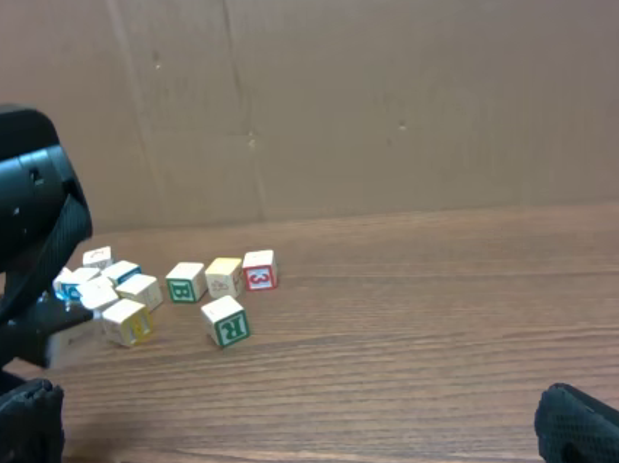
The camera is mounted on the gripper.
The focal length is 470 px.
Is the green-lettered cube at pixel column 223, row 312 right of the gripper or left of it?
left
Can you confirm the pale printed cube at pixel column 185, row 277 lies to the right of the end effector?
no
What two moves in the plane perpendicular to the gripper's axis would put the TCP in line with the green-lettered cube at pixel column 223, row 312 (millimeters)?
78 to the left, then 161 down
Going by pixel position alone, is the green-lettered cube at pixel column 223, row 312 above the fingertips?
yes
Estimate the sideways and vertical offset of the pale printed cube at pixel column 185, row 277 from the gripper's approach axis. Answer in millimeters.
130 to the left, then 168 down
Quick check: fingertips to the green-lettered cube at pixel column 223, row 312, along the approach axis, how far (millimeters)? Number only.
270
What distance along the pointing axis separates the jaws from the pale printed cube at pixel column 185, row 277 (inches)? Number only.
13.5
